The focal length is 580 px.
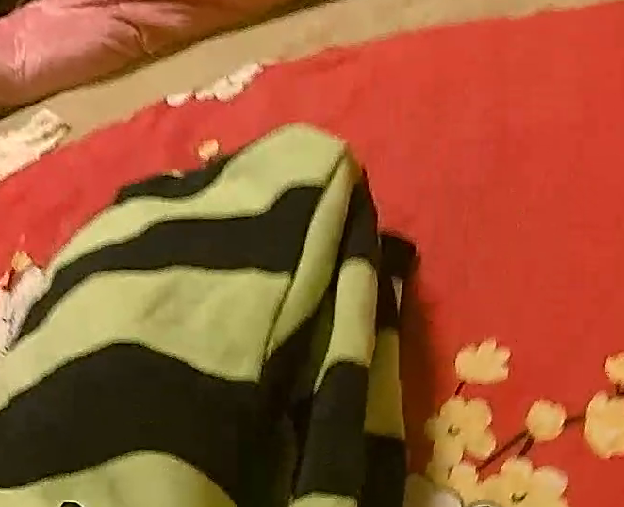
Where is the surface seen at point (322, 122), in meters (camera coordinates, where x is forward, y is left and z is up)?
(0.408, -0.008, 0.095)

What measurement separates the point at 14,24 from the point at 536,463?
1064 millimetres

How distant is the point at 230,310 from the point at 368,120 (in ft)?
0.80

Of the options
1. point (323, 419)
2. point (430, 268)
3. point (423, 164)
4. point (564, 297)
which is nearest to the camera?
point (323, 419)

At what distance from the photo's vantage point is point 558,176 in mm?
286

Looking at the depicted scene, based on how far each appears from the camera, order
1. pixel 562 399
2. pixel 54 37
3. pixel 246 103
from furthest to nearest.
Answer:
pixel 54 37, pixel 246 103, pixel 562 399

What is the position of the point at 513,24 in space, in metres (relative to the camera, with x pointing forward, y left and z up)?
(0.445, -0.169, 0.200)

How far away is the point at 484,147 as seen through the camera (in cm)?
32.5

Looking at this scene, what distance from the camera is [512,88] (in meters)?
0.37

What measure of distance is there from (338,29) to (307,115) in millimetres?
235

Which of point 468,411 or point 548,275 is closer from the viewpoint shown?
point 468,411

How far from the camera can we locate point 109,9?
2.530 ft

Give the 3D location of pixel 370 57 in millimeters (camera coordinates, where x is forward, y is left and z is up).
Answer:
(465, -50, 166)

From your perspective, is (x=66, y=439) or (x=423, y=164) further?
(x=423, y=164)

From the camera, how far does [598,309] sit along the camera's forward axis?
21.7 centimetres

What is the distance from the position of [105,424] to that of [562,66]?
370mm

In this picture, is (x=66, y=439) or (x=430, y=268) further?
(x=430, y=268)

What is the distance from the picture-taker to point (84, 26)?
0.79 metres

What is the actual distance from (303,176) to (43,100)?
32.81 inches

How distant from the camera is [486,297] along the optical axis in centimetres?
24.5

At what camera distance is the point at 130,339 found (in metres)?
0.18

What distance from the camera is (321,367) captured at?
0.552 feet

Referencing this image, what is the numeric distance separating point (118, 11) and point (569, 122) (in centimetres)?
67.5
